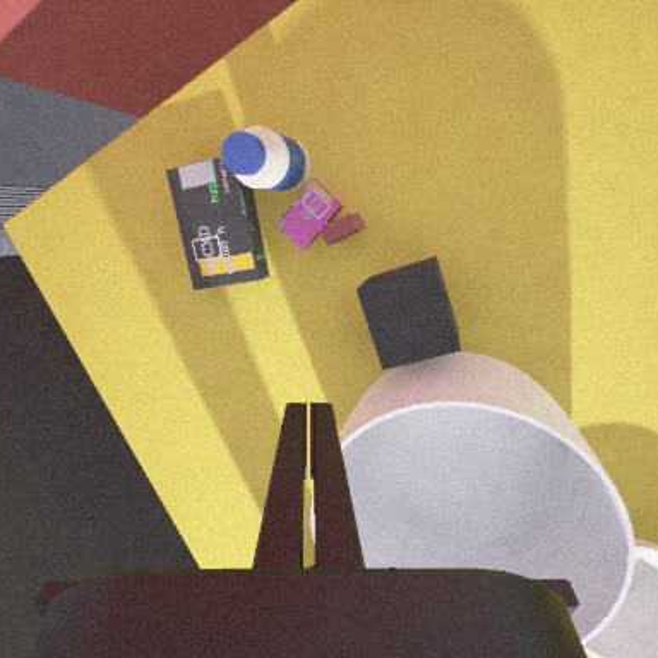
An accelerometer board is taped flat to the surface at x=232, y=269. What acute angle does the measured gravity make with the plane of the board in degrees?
90 deg
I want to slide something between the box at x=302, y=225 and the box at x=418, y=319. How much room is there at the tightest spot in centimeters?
6.2 cm
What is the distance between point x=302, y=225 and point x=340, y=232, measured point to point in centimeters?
5.7 cm
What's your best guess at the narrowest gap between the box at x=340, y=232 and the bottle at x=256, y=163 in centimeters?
4.9 cm
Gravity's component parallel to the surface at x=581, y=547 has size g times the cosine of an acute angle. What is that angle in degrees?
2 deg
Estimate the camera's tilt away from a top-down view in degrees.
20 deg
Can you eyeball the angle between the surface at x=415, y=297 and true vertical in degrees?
90 deg
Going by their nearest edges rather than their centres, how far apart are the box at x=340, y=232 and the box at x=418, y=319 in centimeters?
4.2 cm
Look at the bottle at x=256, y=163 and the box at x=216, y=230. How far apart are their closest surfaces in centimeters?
1.5 cm
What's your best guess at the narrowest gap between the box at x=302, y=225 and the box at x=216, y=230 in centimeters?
2.1 cm
